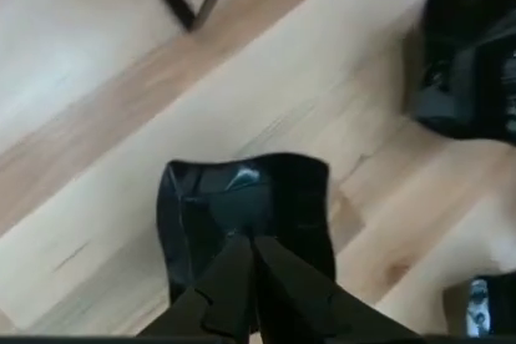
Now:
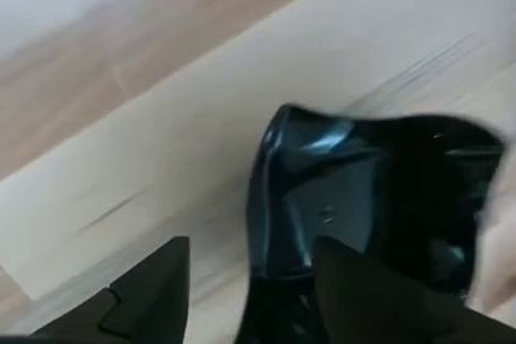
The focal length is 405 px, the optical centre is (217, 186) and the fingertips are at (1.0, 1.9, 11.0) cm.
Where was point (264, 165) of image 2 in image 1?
[176, 204]
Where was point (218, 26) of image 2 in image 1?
[132, 120]
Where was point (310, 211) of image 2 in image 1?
[214, 230]
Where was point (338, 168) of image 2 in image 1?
[225, 199]
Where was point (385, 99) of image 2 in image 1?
[256, 149]
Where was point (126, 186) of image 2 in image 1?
[82, 235]
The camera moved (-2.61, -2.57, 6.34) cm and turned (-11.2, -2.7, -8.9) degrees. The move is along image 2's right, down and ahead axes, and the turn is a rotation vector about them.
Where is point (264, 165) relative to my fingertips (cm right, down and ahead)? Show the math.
In image 1: (176, 204)
Lens distortion: small
With the camera's turn undone = (176, 204) rotated by (11.2, 2.7, 8.9) degrees = (199, 120)
Disparity in x = 199 - 264 = -65 px
Pixels from centre = 199 - 217 = -18 px
Depth = (focal length * move right - pixels from centre * move ahead) / disparity = (405 * (-2.61) - (-18) * 6.34) / (-65) = (-1057.05 - (-114.12)) / (-65) = -942.93 / (-65) = 14.5 cm
Right of the camera = (x - centre x) * depth / focal length = (264 - 217) * 14.5 / 405 = 1.7 cm
Down from the camera = (y - centre y) * depth / focal length = (165 - 186) * 14.5 / 405 = -0.8 cm
From the fingertips = (right, down, depth) - fingertips = (1.7, -0.8, 14.5) - (1.0, 1.9, 11.0) = (0.7, -2.7, 3.5) cm
If I closed now, would that point be between the fingertips? no
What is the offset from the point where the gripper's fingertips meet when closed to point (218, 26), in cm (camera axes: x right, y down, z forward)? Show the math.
In image 1: (132, 120)
Lens distortion: small
With the camera's turn undone = (132, 120) rotated by (11.2, 2.7, 8.9) degrees = (166, 24)
Disparity in x = 166 - 218 = -52 px
Pixels from centre = 166 - 217 = -51 px
Depth = (focal length * move right - pixels from centre * move ahead) / disparity = (405 * (-2.61) - (-51) * 6.34) / (-52) = (-1057.05 - (-323.34)) / (-52) = -733.71 / (-52) = 14.1 cm
Right of the camera = (x - centre x) * depth / focal length = (218 - 217) * 14.1 / 405 = 0.0 cm
Down from the camera = (y - centre y) * depth / focal length = (26 - 186) * 14.1 / 405 = -5.6 cm
From the fingertips = (right, down, depth) - fingertips = (0.0, -5.6, 14.1) - (1.0, 1.9, 11.0) = (-1.0, -7.5, 3.1) cm
If I closed now, would that point be between the fingertips? no
